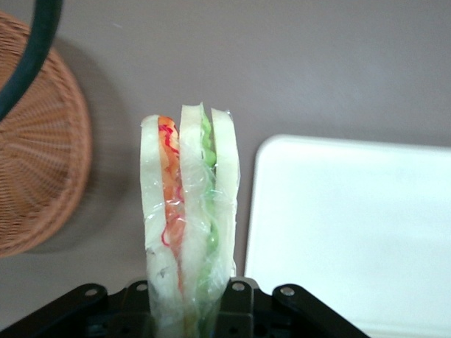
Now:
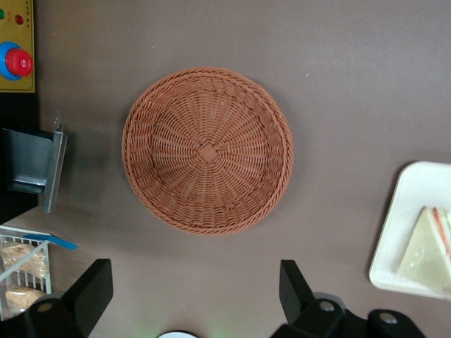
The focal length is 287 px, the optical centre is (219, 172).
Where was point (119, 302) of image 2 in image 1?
out of view
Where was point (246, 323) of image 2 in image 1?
out of view
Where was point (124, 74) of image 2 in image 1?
out of view
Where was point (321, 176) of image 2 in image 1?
hidden
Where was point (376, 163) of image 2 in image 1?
hidden
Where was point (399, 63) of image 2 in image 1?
[232, 6]
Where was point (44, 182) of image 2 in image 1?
out of view
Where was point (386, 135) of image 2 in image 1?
[232, 103]
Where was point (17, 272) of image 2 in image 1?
out of view
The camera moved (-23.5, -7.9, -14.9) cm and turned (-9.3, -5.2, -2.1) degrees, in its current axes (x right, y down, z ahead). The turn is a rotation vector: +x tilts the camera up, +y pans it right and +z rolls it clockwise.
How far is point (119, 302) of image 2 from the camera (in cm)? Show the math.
Match in image 1: out of view, so can't triangulate
Depth by eye ~ 67.7 cm
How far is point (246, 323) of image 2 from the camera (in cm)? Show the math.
Match in image 1: out of view, so can't triangulate
Depth by eye ~ 65.0 cm
